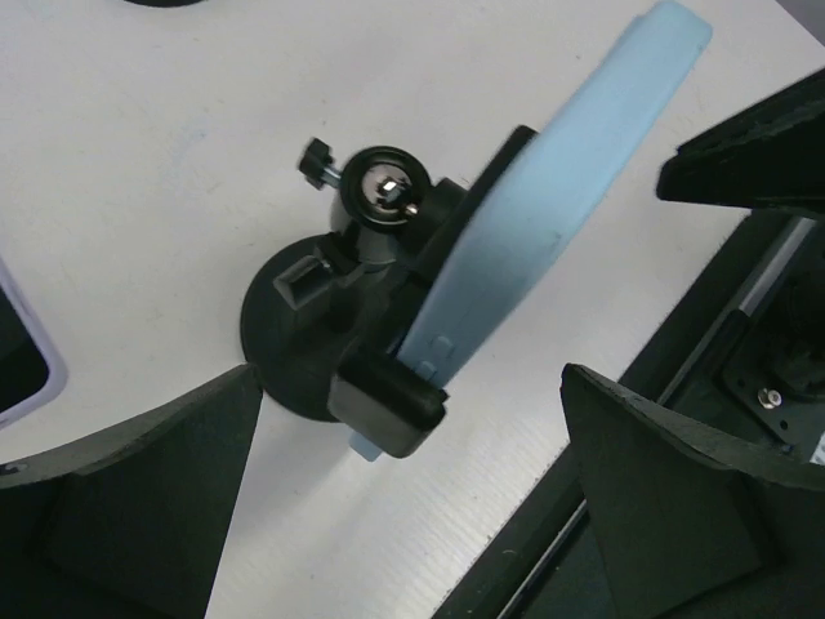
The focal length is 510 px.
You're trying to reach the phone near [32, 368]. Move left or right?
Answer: Left
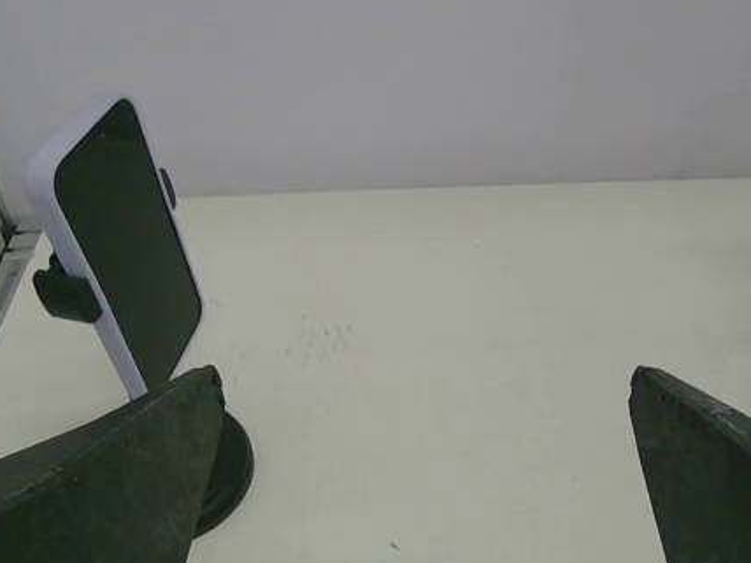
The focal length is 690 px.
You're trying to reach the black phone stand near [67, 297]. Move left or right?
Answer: Left
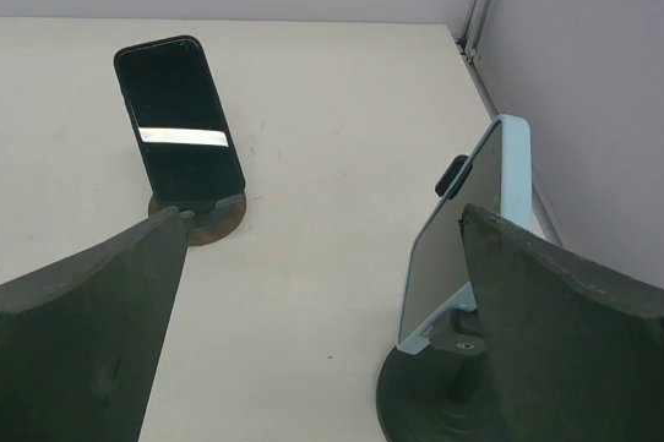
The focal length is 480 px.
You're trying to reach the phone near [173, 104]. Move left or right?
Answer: Left
